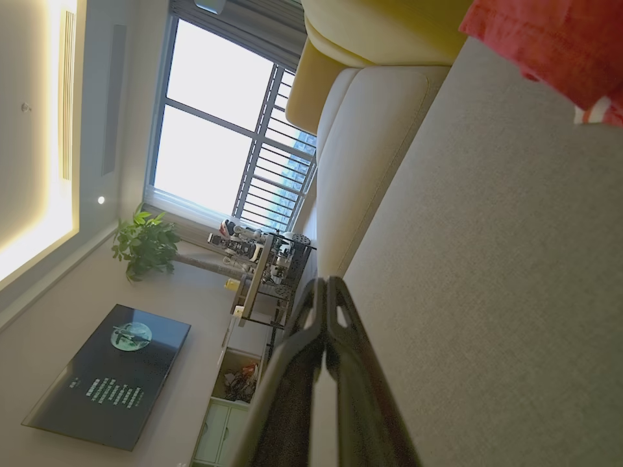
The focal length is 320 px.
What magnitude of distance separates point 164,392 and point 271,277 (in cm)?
135.4

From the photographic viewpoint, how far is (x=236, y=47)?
3436 millimetres

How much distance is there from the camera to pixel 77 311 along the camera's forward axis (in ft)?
9.91

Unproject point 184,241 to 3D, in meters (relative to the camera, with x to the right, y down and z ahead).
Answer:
(-1.730, 0.115, 4.447)

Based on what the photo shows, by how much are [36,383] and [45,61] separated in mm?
2438

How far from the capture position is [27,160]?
8.457 ft

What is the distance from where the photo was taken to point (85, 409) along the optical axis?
7.577ft

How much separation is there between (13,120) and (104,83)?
38.08 inches

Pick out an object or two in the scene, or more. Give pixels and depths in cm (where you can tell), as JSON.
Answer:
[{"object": "window", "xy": [217, 142]}, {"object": "dark television", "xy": [106, 376], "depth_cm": 254.7}, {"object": "garment", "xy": [581, 52], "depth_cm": 14.6}]

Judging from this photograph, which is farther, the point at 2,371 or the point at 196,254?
the point at 196,254

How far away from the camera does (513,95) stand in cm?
22.0

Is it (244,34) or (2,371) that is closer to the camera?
(2,371)

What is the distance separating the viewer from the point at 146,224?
3.63m

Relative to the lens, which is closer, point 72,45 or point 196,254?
point 72,45

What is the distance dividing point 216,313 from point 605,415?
364.6 cm

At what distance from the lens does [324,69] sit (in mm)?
2483

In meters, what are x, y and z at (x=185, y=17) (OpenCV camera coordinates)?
(-1.269, -2.191, 3.231)

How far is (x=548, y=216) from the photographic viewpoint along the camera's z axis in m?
0.16
